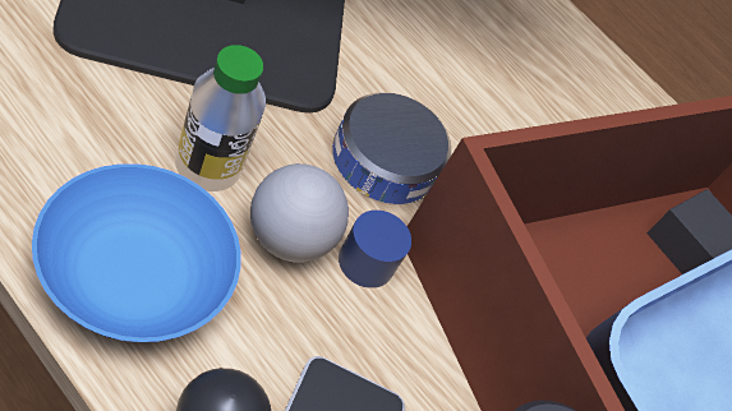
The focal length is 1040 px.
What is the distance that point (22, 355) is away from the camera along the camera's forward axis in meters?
1.407

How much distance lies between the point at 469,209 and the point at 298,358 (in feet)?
0.482

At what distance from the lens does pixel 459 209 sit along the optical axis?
0.683 metres

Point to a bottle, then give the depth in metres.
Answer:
(222, 120), 0.669 metres

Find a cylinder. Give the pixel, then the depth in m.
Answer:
(374, 248), 0.701 m

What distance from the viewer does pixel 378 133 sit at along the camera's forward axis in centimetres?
76.2

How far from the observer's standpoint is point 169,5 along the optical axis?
80.5cm

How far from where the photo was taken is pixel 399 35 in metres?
0.880

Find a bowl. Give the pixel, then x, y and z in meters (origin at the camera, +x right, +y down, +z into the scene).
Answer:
(136, 253), at (-0.152, 0.032, 0.679)

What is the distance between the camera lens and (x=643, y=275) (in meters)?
0.807

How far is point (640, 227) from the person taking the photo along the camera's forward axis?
0.834 meters

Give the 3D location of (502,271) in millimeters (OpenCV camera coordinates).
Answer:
(84, 41, 650)

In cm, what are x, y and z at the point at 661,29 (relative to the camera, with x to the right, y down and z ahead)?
(62.3, -37.2, 225.3)

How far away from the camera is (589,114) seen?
35.27 inches
